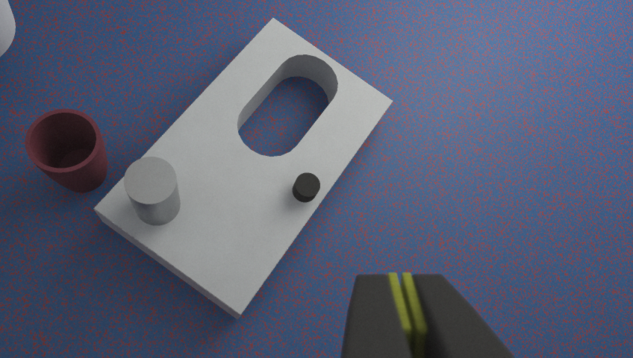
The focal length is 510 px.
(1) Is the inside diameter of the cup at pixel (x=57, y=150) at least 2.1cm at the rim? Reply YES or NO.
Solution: YES
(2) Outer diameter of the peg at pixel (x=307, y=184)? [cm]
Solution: 1.9cm
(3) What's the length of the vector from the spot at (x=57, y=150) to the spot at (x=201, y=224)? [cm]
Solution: 12.0cm
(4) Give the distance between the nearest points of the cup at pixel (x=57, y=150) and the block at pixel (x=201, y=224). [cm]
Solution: 1.5cm
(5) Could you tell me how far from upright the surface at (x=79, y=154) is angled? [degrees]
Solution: 89°
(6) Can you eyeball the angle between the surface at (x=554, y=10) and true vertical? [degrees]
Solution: 90°
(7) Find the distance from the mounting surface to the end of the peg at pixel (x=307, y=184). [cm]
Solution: 1.4cm
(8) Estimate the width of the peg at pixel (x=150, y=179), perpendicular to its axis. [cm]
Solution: 3.1cm
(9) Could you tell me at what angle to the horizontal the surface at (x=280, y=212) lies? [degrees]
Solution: 0°
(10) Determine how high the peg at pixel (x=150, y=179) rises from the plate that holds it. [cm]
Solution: 5.0cm
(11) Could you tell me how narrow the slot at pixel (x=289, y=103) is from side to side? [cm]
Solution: 5.1cm
